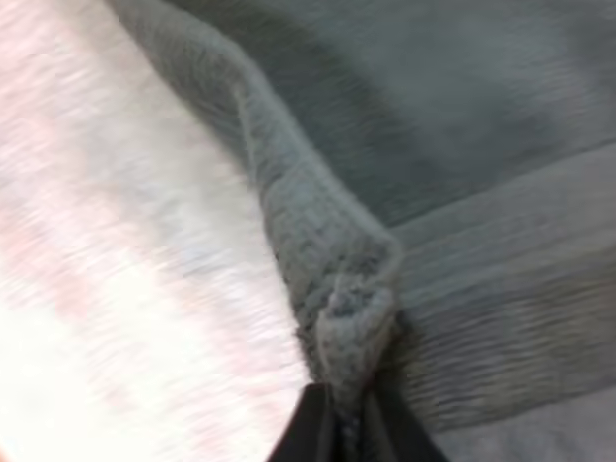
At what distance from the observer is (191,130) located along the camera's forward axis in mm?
160

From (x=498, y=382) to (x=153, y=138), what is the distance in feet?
0.352

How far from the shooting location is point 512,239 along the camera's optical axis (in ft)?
0.455

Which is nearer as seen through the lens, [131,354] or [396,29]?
[396,29]

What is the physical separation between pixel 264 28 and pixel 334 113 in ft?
0.087

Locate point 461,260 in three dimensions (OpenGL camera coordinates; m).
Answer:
(0.036, -0.007, -0.143)

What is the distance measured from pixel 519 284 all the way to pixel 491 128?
0.036 meters

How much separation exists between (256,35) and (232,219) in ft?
0.156

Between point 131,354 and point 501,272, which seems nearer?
point 501,272

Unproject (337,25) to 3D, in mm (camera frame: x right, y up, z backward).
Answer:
(7, 48, -142)

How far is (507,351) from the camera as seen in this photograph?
0.141 m

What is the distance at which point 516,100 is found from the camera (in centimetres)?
13.3

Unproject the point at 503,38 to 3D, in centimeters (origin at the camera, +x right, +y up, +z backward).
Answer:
(4.2, 4.1, -13.2)

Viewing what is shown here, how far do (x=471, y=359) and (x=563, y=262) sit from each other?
0.031 meters

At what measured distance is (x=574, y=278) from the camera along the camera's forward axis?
0.137 m

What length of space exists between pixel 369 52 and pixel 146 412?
0.134 m

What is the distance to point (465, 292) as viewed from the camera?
0.143 meters

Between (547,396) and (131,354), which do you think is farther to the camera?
(131,354)

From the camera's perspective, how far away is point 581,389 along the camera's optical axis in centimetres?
13.8

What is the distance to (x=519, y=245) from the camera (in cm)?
13.8

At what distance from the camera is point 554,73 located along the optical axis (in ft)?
0.430
